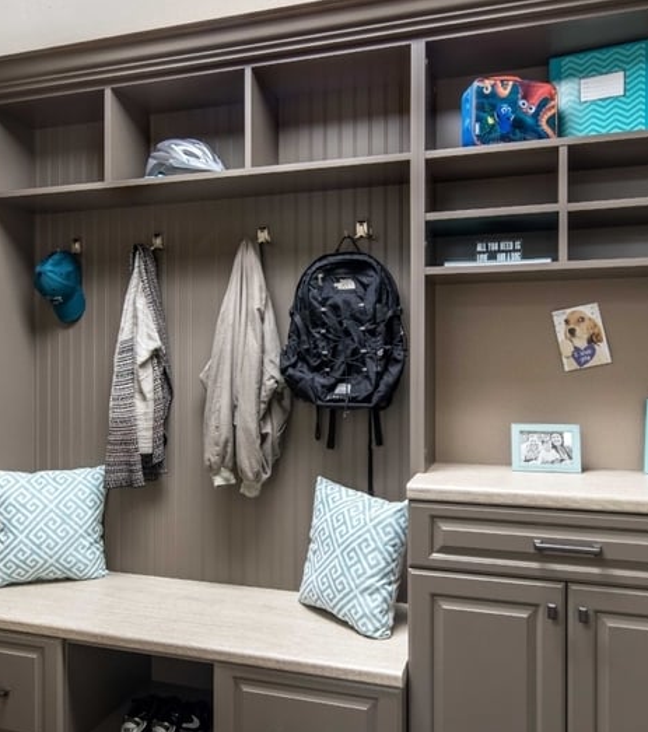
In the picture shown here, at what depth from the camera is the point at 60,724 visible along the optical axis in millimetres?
1999

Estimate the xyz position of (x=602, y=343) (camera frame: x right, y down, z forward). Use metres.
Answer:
(0.89, -0.07, 2.02)

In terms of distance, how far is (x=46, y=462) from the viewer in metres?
2.67

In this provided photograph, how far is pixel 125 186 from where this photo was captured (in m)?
2.33

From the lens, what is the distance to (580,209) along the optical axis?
5.93 feet

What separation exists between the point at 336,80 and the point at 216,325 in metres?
0.95

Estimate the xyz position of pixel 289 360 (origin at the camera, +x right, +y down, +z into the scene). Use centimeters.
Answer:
(-12, -2, 223)

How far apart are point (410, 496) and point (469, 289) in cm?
81

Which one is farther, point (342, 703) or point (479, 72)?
point (479, 72)

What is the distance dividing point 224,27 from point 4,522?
1.87 meters

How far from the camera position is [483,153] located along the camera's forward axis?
1912 mm

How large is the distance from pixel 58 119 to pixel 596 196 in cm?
209

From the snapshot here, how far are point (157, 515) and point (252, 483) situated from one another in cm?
49

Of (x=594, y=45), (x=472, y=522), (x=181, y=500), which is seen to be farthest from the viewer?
(x=181, y=500)

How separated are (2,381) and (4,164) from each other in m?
0.86

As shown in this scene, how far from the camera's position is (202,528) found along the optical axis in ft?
8.01

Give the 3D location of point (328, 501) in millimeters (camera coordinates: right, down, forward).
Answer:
(15, 448, 2066)

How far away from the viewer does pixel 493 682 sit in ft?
5.36

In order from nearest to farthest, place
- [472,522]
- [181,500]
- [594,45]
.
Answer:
[472,522] → [594,45] → [181,500]

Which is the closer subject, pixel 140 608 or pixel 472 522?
pixel 472 522

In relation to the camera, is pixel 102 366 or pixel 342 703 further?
pixel 102 366

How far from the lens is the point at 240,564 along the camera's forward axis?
7.80ft

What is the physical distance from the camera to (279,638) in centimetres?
187
